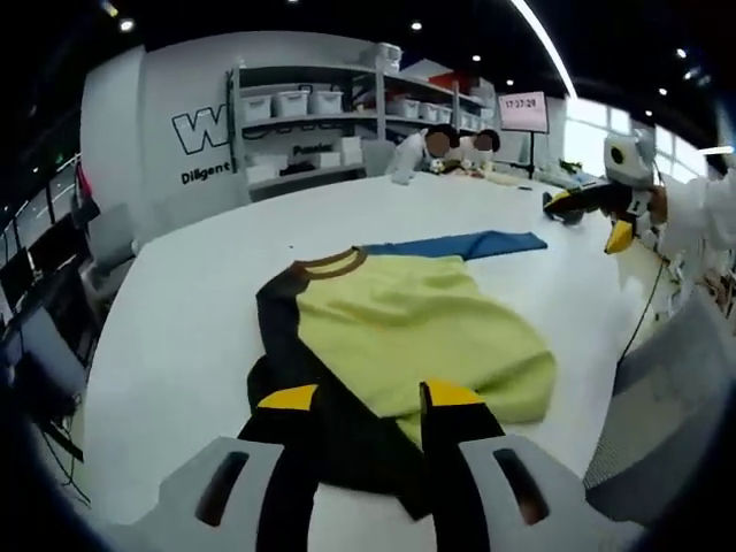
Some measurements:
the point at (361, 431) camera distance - 6 in
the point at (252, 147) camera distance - 83 in
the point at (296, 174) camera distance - 77 in
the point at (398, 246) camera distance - 18 in
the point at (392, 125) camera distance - 119 in
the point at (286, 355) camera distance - 9 in
